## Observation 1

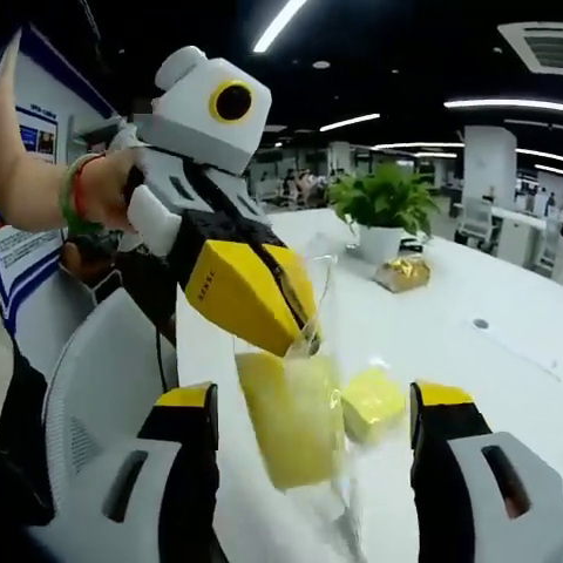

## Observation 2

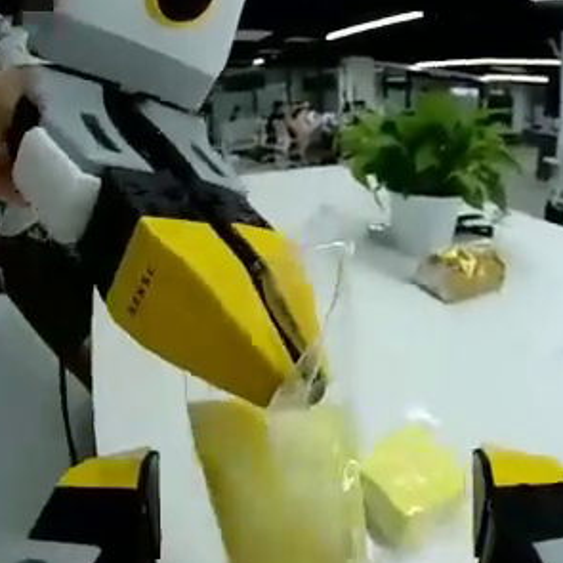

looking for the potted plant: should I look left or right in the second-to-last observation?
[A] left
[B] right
B
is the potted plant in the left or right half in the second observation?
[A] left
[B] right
B
